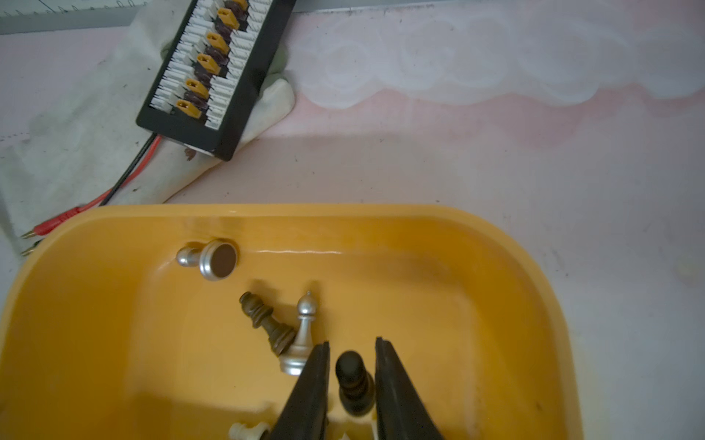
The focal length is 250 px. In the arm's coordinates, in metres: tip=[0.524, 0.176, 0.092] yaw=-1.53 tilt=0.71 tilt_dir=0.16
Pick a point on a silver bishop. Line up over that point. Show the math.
Silver bishop: pixel (301, 339)
Spot straight below the gripper: (360, 327)
Error right in the picture ≈ -0.033 m
Error up in the picture ≈ -0.006 m
Picture right, in the arm's axes = (cos(yaw), sin(yaw)) = (cos(-1.53), sin(-1.53)) = (0.041, -0.999)
Picture up, in the arm's axes = (-sin(yaw), cos(yaw)) = (0.999, 0.041)
Move = error right * picture right + error up * picture up = -0.033 * (0.041, -0.999) + (-0.006) * (0.999, 0.041) = (-0.007, 0.033) m
New position = tip + move = (0.524, 0.176) + (-0.007, 0.033) = (0.517, 0.209) m
Length of the move = sqrt((-0.007)^2 + 0.033^2) = 0.034 m
Already lined up (within 0.02 m)? 0.034 >= 0.02, so no
